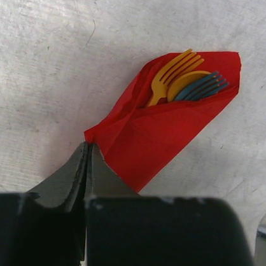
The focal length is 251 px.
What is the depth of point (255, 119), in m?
0.247
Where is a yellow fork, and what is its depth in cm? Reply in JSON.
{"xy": [170, 74], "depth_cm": 21.6}
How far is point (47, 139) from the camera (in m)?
0.233
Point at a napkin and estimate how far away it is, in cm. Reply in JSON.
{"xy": [164, 135], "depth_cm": 22.8}
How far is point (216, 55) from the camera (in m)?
0.219
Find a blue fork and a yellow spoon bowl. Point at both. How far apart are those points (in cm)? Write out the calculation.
Blue fork: pixel (207, 86), depth ≈ 21.8 cm
Yellow spoon bowl: pixel (179, 84), depth ≈ 21.7 cm
Difference in the image plane ≈ 2.5 cm
Depth difference = 21.8 - 21.7 = 0.1 cm
Total distance = √(difference in the image plane² + depth difference²) = √(2.5² + 0.1²) = 2.5 cm
